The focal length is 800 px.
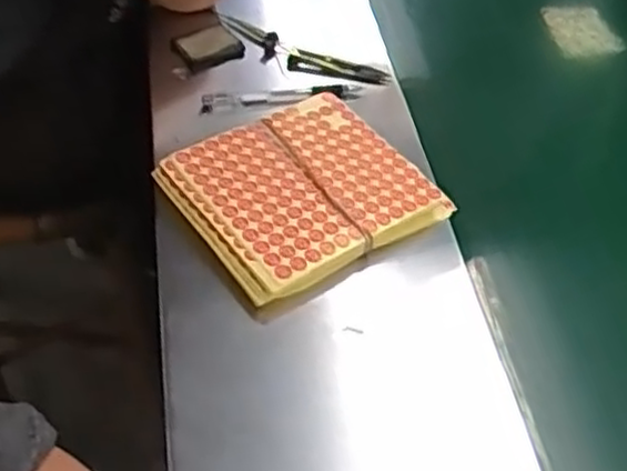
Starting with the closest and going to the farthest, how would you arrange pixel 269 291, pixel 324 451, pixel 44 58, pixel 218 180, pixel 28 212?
pixel 324 451, pixel 269 291, pixel 218 180, pixel 44 58, pixel 28 212

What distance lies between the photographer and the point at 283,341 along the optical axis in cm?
58.0

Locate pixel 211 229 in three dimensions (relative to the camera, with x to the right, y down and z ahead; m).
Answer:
(-0.080, -0.005, 0.622)

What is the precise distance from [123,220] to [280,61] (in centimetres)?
26.9

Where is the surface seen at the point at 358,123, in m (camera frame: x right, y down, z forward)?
(0.040, -0.098, 0.709)

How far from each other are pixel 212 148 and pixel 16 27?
0.212m

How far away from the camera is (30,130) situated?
0.776 metres

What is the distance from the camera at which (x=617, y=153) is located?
190.0 cm

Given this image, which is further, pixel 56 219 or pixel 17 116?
pixel 56 219

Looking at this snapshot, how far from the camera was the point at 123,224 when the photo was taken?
92.3 centimetres

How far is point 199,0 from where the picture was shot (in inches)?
31.15

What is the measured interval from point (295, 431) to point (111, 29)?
1.381 ft

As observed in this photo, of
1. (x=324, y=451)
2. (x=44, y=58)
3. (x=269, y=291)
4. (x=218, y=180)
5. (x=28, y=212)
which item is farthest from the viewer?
(x=28, y=212)

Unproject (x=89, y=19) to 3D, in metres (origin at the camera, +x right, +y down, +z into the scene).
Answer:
(-0.198, -0.191, 0.700)

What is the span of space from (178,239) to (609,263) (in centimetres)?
166.3

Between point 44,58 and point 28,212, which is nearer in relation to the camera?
point 44,58

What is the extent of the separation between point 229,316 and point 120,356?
60.3 cm

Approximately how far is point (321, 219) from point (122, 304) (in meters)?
0.610

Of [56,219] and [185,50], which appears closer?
[185,50]

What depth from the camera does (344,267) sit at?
625 millimetres

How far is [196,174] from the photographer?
2.109ft

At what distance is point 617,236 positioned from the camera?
202.6 centimetres

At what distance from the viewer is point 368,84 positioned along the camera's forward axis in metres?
0.786
